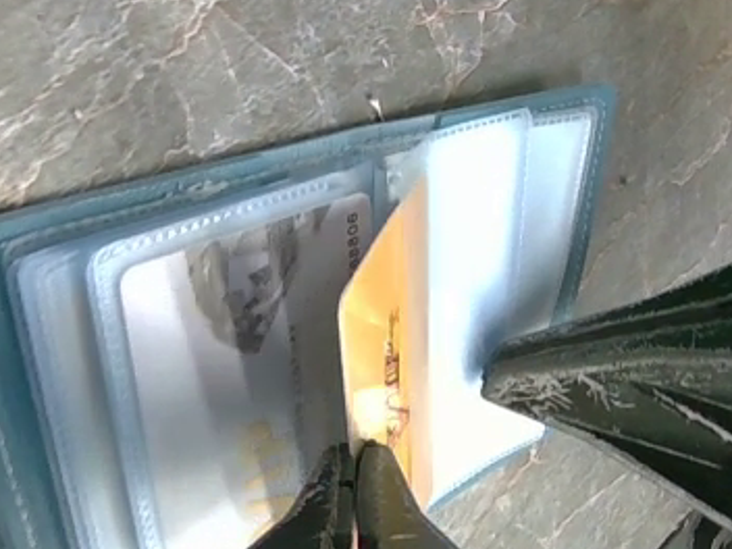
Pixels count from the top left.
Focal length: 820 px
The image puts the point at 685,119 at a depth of 26 centimetres.
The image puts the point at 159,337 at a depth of 13 centimetres.
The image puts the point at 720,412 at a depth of 19 centimetres.
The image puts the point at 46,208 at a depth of 12 centimetres.
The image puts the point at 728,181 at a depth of 30 centimetres.
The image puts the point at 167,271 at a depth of 13 centimetres.
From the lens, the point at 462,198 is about 18 centimetres away.
